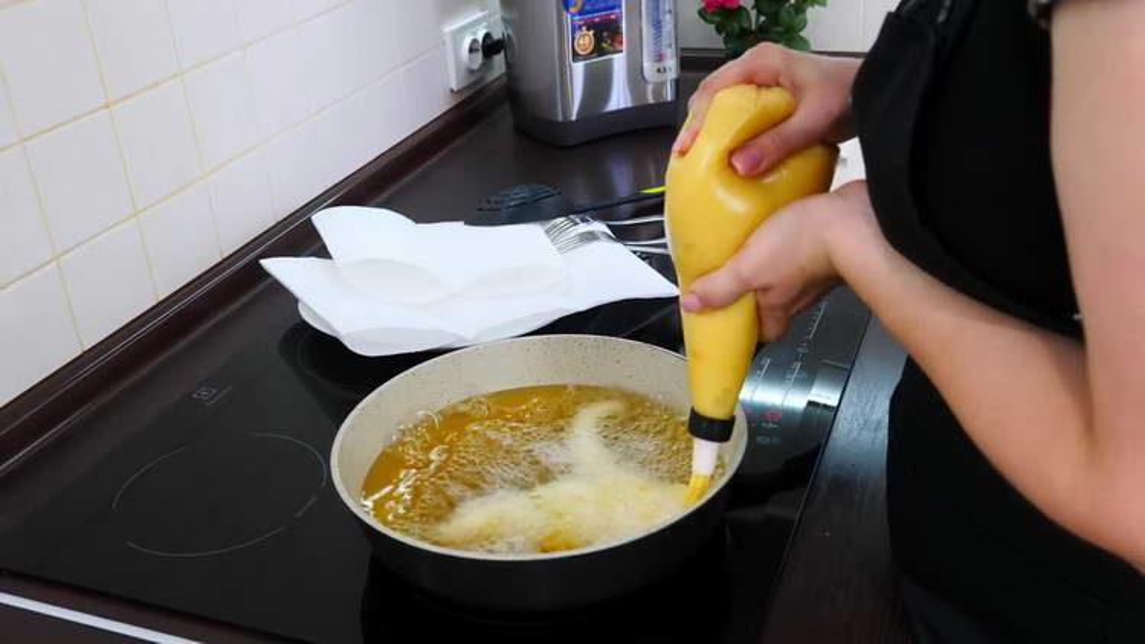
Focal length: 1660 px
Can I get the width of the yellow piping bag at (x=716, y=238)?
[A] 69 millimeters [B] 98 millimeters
B
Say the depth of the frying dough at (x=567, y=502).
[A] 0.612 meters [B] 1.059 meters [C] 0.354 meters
B
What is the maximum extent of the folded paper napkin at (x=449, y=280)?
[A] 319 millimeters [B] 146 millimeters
A
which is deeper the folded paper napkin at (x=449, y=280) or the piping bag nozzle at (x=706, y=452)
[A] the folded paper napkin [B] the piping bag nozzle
A
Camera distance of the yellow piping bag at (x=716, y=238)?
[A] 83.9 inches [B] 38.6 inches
B
